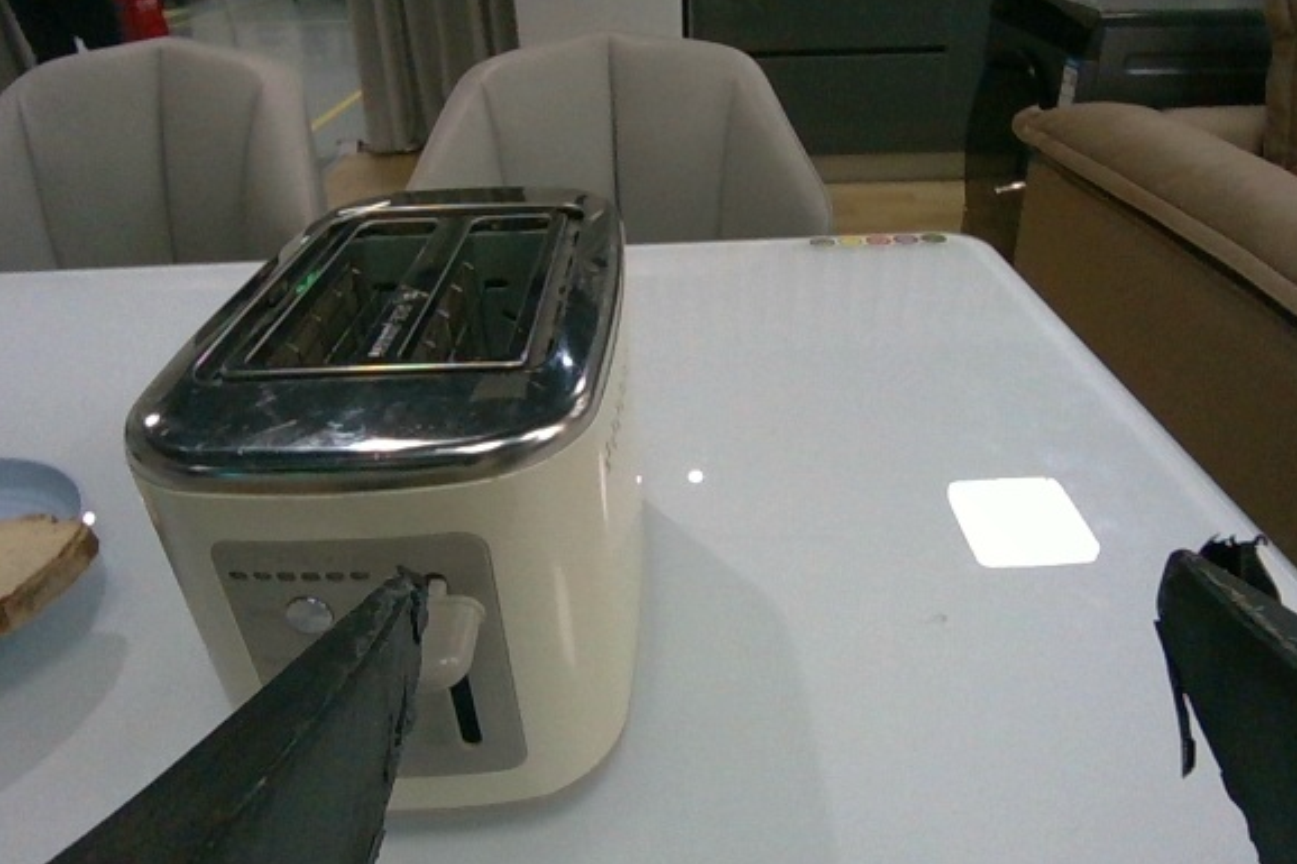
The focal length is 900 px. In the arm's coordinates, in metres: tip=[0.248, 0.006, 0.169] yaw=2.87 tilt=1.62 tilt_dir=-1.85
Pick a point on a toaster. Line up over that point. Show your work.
Toaster: at (398, 481)
Spot straight below the gripper: below the image
Offset right in the image ≈ -0.091 m
Offset up in the image ≈ 0.134 m
Image right, in the arm's axes = (cos(yaw), sin(yaw)) = (cos(2.87), sin(2.87)) = (-0.963, 0.268)
Image up, in the arm's axes = (-sin(yaw), cos(yaw)) = (-0.268, -0.963)
Move = offset right · image right + offset up · image up = -0.091 · (-0.963, 0.268) + 0.134 · (-0.268, -0.963) = (0.052, -0.153) m
Goal = tip + move = (0.248, 0.006) + (0.052, -0.153) = (0.300, -0.147) m
Distance to move = √(0.052² + (-0.153)²) = 0.162 m
Lined up to begin with (within 0.02 m)? 0.162 ≥ 0.02, so no
